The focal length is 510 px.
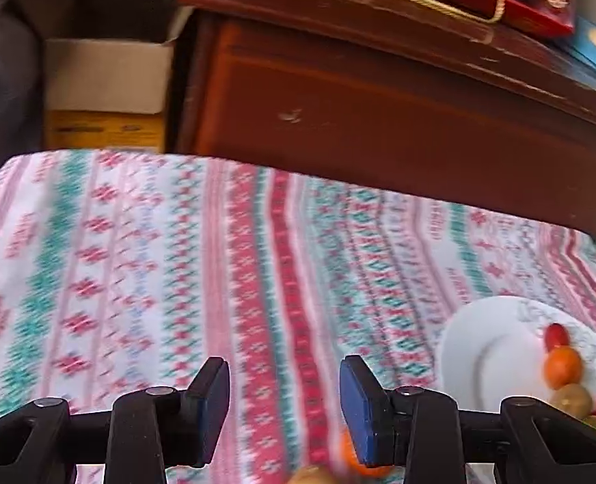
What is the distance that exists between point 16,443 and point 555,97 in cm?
42.1

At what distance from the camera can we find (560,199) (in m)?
0.460

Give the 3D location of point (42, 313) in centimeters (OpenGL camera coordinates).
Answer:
(-13.9, -3.9, -25.2)

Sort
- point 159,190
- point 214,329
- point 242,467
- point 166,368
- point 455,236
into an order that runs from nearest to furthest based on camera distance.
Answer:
point 242,467
point 166,368
point 214,329
point 159,190
point 455,236

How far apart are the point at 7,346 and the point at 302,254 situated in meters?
0.201

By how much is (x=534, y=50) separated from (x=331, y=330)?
1.110 feet

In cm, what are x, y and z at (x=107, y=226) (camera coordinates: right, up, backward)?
(-12.5, 1.0, -32.1)

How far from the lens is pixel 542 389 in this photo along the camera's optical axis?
30.8 centimetres

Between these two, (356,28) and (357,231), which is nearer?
(356,28)

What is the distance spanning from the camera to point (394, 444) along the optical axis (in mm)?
104

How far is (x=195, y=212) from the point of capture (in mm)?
352

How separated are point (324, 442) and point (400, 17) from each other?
0.883 feet

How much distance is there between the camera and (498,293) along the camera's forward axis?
38.9cm

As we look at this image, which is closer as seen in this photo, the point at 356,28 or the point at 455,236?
the point at 356,28

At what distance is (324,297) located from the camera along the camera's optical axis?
327mm

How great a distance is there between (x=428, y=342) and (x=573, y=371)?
0.104m

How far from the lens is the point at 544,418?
0.284 ft

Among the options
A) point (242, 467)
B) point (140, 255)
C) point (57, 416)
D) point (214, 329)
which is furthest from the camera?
point (140, 255)

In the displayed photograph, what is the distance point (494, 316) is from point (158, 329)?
0.755 feet

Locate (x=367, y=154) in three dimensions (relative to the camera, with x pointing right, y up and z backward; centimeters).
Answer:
(5.5, 6.9, -39.7)

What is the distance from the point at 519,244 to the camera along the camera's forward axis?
0.447 meters

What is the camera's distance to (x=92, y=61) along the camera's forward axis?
17.09 inches

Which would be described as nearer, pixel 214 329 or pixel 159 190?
pixel 214 329
